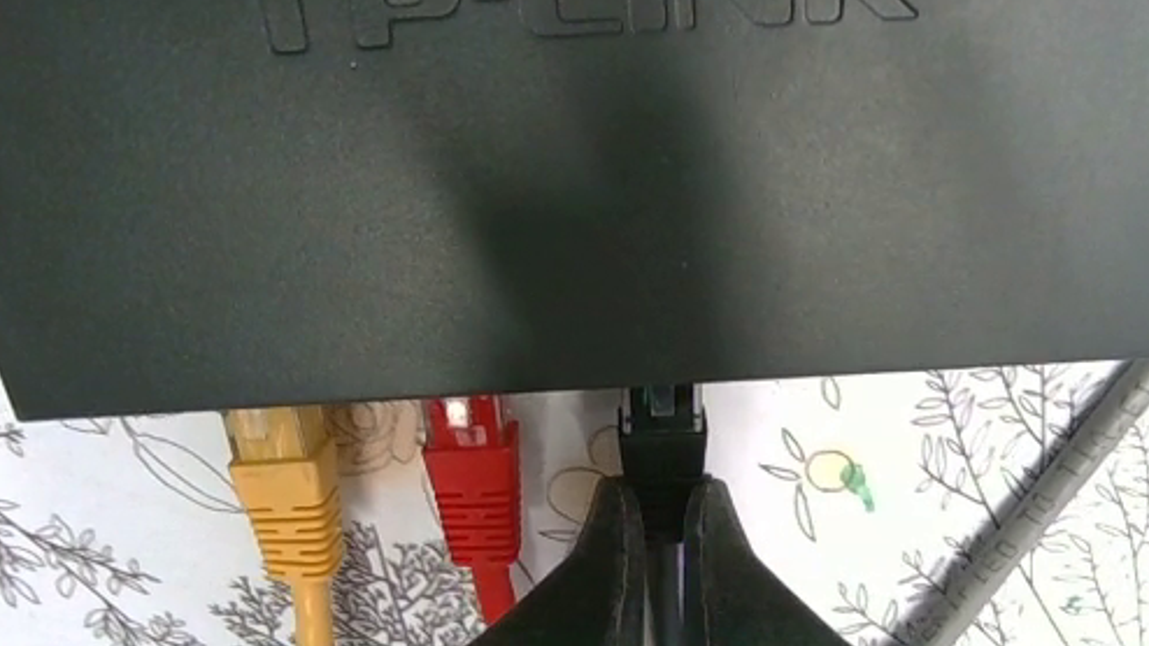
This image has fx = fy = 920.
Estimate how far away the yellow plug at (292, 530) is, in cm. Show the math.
Actual size ≈ 1.2 cm
Endpoints: (254, 536), (339, 525)
Size in pixels = √((339 − 254)² + (536 − 525)²) = 86 px
Distance = focal length × actual size / size in pixels = 920 × 1.2 / 86 = 12.8 cm
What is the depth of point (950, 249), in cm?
11.5
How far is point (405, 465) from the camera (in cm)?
15.3
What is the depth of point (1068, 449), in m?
0.155
